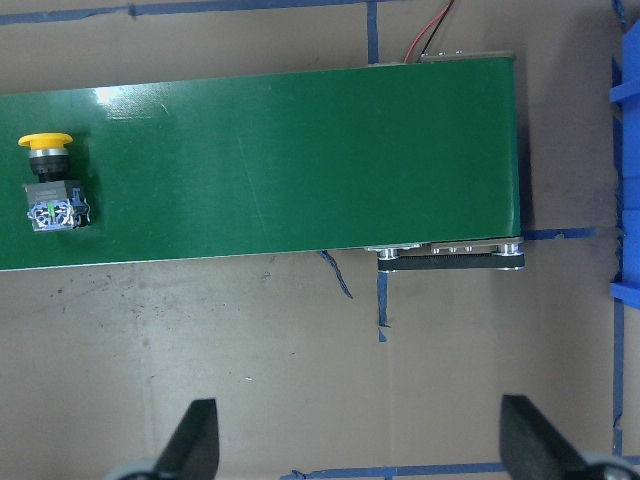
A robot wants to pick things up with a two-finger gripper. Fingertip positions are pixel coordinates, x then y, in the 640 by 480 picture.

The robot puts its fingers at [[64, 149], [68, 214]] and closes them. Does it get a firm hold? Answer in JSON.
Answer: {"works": false, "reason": "too_narrow"}

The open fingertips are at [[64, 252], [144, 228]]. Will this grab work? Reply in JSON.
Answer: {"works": false, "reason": "misses"}

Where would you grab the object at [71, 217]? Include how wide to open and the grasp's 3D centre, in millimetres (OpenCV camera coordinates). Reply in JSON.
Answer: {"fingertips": [[21, 192], [95, 176]], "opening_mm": 67, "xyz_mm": [-225, -48, 396]}

